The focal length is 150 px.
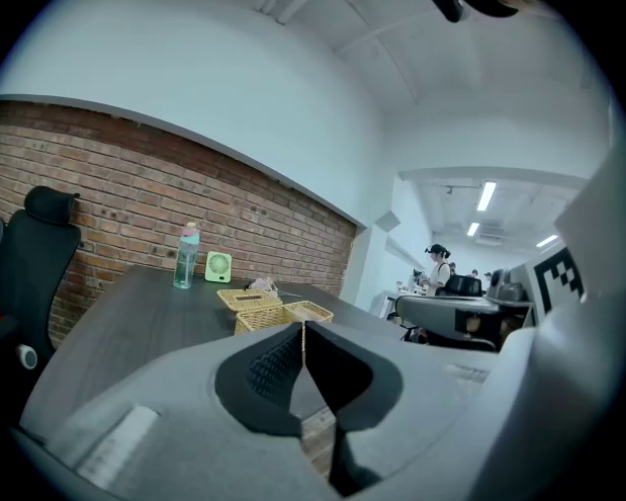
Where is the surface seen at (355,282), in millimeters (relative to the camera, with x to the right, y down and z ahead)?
(446, 341, 1561)

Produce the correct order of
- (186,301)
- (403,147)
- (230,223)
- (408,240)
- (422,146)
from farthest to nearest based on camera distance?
(408,240) → (403,147) → (422,146) → (230,223) → (186,301)

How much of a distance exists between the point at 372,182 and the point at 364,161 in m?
0.25

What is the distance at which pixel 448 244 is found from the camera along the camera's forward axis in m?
4.70

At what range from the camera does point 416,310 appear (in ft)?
0.44

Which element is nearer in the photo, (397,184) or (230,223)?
(230,223)

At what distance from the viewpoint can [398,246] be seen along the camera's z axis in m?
2.48

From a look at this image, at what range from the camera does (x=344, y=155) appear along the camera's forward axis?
1167 mm

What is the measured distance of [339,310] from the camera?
0.84 meters

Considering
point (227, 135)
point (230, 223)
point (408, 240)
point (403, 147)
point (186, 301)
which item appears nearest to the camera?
point (186, 301)

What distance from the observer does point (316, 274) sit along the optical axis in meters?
1.35

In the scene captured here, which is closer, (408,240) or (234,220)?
(234,220)

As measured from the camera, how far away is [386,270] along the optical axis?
2441 millimetres

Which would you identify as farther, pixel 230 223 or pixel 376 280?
pixel 376 280

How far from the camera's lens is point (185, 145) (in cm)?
54.6

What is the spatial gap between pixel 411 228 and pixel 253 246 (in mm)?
3112

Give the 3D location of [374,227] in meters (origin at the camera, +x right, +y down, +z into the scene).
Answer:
(0.656, -0.245, 1.552)

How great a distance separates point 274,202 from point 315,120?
686mm

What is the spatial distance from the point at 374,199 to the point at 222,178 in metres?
1.44

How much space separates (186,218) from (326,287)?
4.159 feet

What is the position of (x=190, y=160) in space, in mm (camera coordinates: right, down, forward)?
(-633, -468, 586)

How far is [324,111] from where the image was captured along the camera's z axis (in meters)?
0.94

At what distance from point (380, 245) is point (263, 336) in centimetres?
181.8
